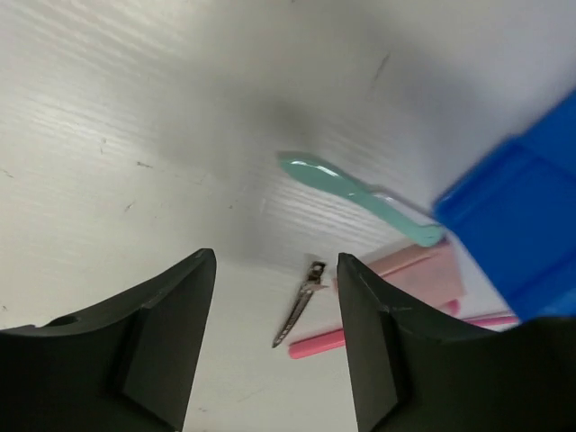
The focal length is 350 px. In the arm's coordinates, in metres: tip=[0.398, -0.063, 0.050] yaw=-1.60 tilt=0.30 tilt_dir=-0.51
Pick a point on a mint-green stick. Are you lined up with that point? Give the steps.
Mint-green stick: pixel (358, 193)
Going straight down, the gripper lands at: (265, 205)
Error right in the image: about 0.048 m
Error up in the image: about 0.005 m
Image right, in the arm's axes = (cos(yaw), sin(yaw)) = (cos(-1.60), sin(-1.60)) = (-0.029, -1.000)
Image up, in the arm's axes = (-sin(yaw), cos(yaw)) = (1.000, -0.029)
Move = error right * image right + error up * image up = 0.048 * (-0.029, -1.000) + 0.005 * (1.000, -0.029) = (0.004, -0.048) m
New position = tip + move = (0.398, -0.063) + (0.004, -0.048) = (0.402, -0.111) m
Length of the move = sqrt(0.004^2 + (-0.048)^2) = 0.048 m
Lined up (within 0.02 m)? 0.048 >= 0.02, so no
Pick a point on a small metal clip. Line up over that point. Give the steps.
Small metal clip: pixel (297, 311)
Going straight down, the gripper lands at: (265, 205)
Error right in the image: about 0.018 m
Error up in the image: about -0.084 m
Image right, in the arm's axes = (cos(yaw), sin(yaw)) = (cos(-1.60), sin(-1.60)) = (-0.029, -1.000)
Image up, in the arm's axes = (-sin(yaw), cos(yaw)) = (1.000, -0.029)
Move = error right * image right + error up * image up = 0.018 * (-0.029, -1.000) + (-0.084) * (1.000, -0.029) = (-0.085, -0.016) m
New position = tip + move = (0.398, -0.063) + (-0.085, -0.016) = (0.313, -0.079) m
Length of the move = sqrt((-0.085)^2 + (-0.016)^2) = 0.086 m
Lined up before moving (within 0.02 m)? 0.086 >= 0.02, so no
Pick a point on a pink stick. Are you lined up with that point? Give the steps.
Pink stick: pixel (328, 342)
Going straight down, the gripper lands at: (265, 205)
Error right in the image: about 0.041 m
Error up in the image: about -0.117 m
Image right, in the arm's axes = (cos(yaw), sin(yaw)) = (cos(-1.60), sin(-1.60)) = (-0.029, -1.000)
Image up, in the arm's axes = (-sin(yaw), cos(yaw)) = (1.000, -0.029)
Move = error right * image right + error up * image up = 0.041 * (-0.029, -1.000) + (-0.117) * (1.000, -0.029) = (-0.118, -0.038) m
New position = tip + move = (0.398, -0.063) + (-0.118, -0.038) = (0.280, -0.101) m
Length of the move = sqrt((-0.118)^2 + (-0.038)^2) = 0.124 m
Lined up (within 0.02 m)? 0.124 >= 0.02, so no
